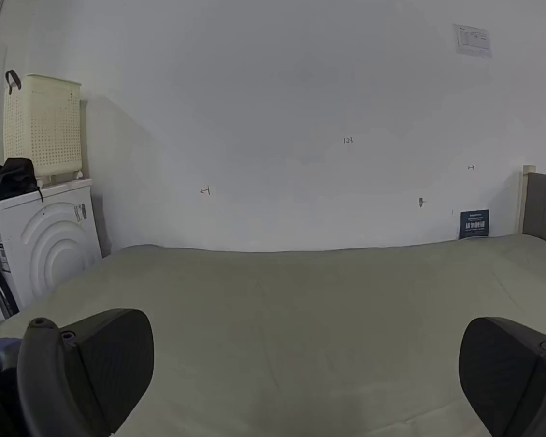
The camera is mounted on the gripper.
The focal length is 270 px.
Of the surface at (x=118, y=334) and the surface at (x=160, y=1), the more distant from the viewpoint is the surface at (x=160, y=1).
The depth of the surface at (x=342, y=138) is 109.0 cm.
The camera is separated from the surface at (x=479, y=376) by 6.0 cm.
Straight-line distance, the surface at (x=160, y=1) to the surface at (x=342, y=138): 115.2 cm.
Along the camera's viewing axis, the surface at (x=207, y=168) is 119.6 cm out.
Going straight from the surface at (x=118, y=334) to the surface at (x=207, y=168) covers 116.9 cm.
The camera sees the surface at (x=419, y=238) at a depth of 115.3 cm.
